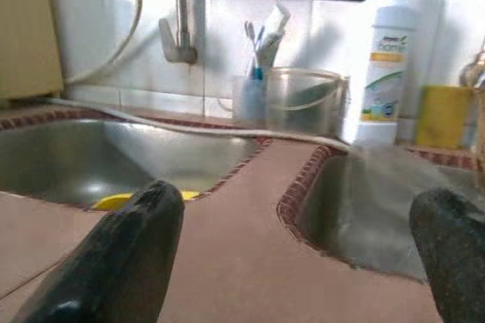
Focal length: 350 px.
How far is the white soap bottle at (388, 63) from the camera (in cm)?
48.2
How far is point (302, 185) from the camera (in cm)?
36.8
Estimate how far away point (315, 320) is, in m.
0.179
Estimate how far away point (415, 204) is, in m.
0.099
